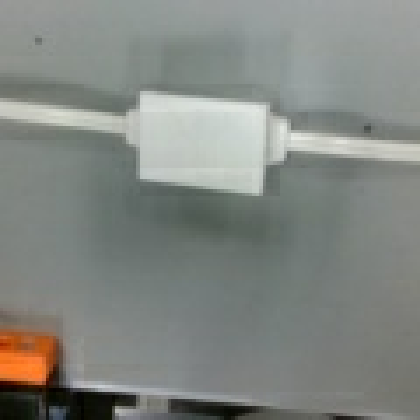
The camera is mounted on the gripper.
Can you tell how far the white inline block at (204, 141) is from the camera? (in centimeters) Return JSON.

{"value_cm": 17.7}

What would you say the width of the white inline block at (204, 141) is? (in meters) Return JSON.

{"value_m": 0.030}

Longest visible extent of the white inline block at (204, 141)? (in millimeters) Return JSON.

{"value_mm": 43}

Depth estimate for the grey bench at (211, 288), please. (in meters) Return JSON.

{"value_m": 0.226}

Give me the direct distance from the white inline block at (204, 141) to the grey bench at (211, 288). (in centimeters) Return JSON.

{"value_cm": 7.4}

